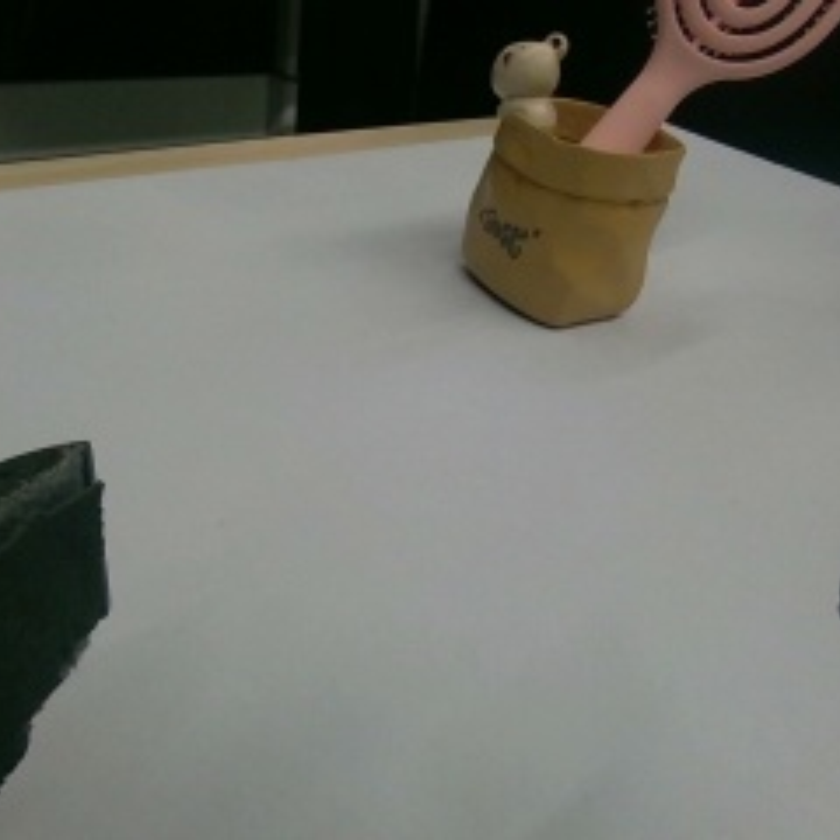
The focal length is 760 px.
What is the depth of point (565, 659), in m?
0.186
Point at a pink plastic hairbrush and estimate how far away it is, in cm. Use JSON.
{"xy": [729, 40], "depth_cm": 27.9}
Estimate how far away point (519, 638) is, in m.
0.189
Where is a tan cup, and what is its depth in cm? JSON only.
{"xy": [568, 201], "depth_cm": 29.4}
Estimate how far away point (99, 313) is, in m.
0.283
